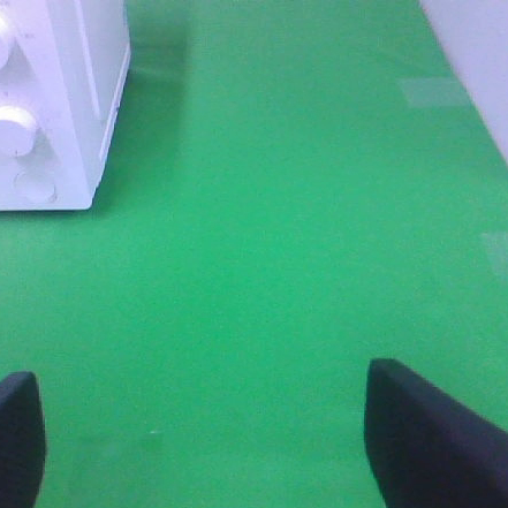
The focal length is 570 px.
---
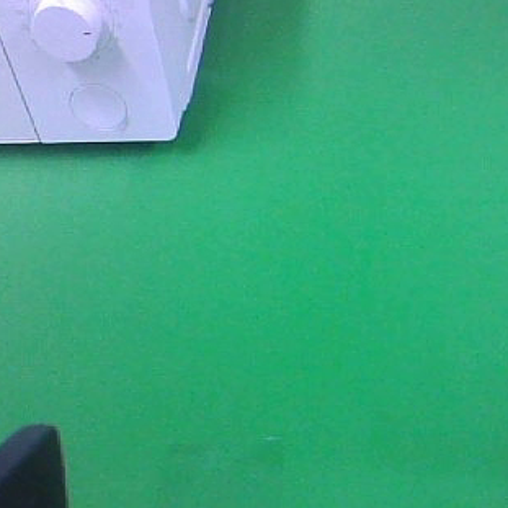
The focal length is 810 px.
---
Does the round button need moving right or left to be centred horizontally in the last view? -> Right
